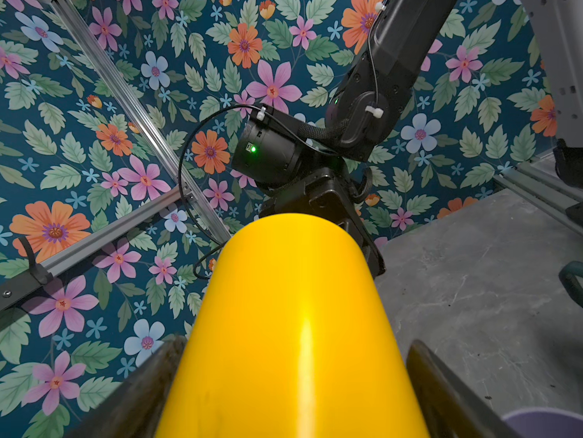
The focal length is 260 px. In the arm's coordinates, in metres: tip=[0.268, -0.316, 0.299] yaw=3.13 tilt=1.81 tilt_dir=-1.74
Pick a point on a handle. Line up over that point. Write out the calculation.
Handle: pixel (581, 269)
Going straight down, the gripper lands at: (292, 358)
Gap right in the picture ≈ 0.211 m
Gap up in the picture ≈ 0.147 m
Picture right, in the arm's axes = (cos(yaw), sin(yaw)) = (cos(3.13), sin(3.13)) = (-1.000, 0.012)
Picture up, in the arm's axes = (-sin(yaw), cos(yaw)) = (-0.012, -1.000)
Move = gap right × picture right + gap up × picture up = 0.211 × (-1.000, 0.012) + 0.147 × (-0.012, -1.000) = (-0.213, -0.144) m
Goal = tip + move = (0.268, -0.316) + (-0.213, -0.144) = (0.055, -0.460) m
Distance to move = √((-0.213)² + (-0.144)²) = 0.257 m
Lined up already (within 0.02 m)? 0.257 ≥ 0.02, so no
